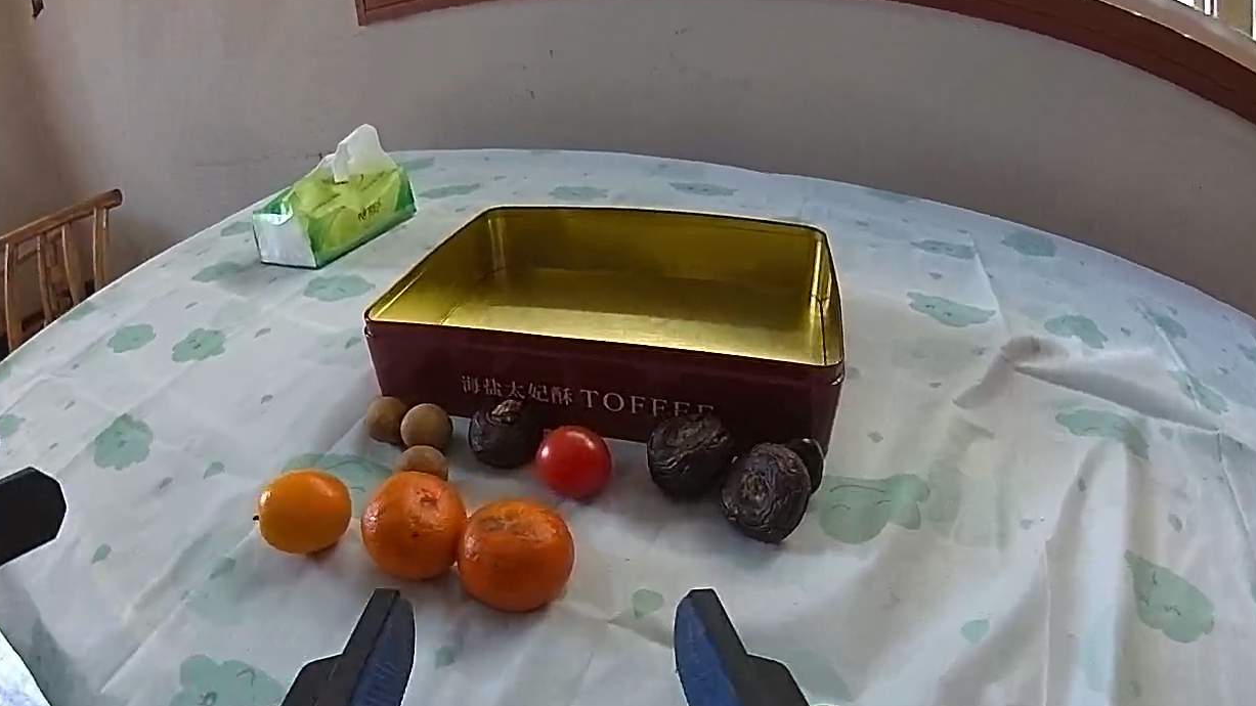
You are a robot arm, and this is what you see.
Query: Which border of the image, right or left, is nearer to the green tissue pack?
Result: left
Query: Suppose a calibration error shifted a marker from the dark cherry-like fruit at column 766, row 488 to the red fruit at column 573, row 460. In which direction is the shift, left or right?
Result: left
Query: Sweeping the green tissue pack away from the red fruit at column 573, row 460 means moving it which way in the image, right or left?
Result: left
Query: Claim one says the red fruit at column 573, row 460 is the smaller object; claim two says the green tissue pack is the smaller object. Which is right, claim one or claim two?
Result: claim one
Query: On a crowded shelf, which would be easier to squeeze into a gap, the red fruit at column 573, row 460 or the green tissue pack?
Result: the red fruit
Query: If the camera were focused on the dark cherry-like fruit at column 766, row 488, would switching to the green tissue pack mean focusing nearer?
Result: no
